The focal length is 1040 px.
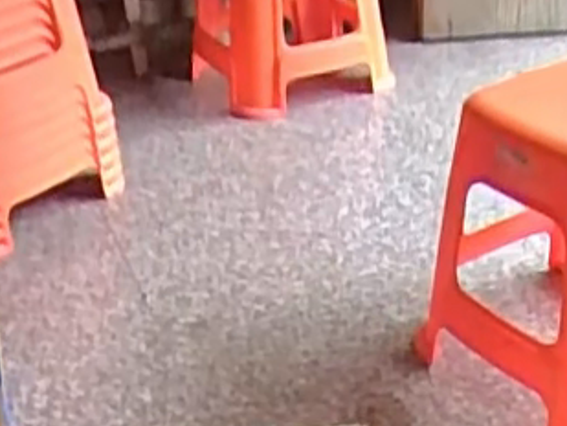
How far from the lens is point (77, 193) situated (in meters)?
1.564

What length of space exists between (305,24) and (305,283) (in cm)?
81.9

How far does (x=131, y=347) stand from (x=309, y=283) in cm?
25.8

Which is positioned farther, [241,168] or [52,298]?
[241,168]

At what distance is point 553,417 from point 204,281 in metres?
0.517

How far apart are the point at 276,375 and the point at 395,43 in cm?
148.6

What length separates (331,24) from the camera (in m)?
2.017

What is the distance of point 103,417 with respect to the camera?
113.9 cm

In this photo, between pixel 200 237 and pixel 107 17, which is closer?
pixel 200 237

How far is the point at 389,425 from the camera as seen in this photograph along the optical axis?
3.655 ft

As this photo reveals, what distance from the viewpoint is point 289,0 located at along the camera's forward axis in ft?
6.335

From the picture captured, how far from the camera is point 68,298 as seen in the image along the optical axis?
4.336ft

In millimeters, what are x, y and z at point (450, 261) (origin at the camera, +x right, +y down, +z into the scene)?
(186, 54, 1148)

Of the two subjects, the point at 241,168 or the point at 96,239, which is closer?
the point at 96,239

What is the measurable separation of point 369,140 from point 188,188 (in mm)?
382

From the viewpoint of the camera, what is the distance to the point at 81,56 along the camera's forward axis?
1.341 meters

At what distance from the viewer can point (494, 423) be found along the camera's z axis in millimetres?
1097

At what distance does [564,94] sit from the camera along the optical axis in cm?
113.4

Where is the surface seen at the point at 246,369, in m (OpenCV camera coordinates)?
(-0.043, 0.182, 1.202)

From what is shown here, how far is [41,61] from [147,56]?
0.427m

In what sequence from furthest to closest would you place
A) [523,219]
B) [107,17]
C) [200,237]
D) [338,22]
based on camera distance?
1. [338,22]
2. [107,17]
3. [200,237]
4. [523,219]

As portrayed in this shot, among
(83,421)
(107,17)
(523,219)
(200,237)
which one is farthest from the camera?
(107,17)

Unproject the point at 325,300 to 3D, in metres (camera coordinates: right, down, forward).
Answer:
(0.054, 0.112, 1.325)
